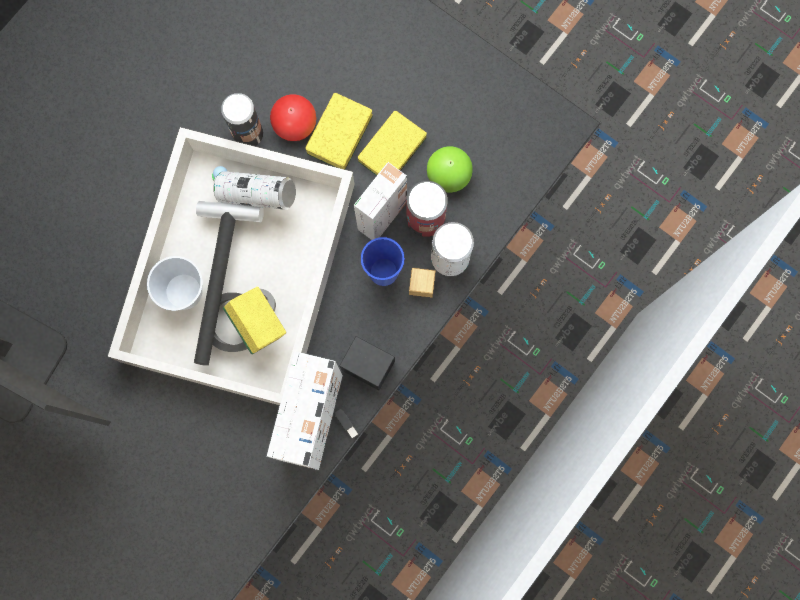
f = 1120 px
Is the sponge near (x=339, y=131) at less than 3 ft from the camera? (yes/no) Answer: No.
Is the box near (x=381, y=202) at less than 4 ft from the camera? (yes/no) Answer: No.
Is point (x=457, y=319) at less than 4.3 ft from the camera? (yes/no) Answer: No.
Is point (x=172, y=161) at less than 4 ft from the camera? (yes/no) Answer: No.
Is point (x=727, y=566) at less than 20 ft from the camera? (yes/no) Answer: Yes.
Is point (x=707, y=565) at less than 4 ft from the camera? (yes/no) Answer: No.
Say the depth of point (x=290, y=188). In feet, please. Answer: 6.0 ft.
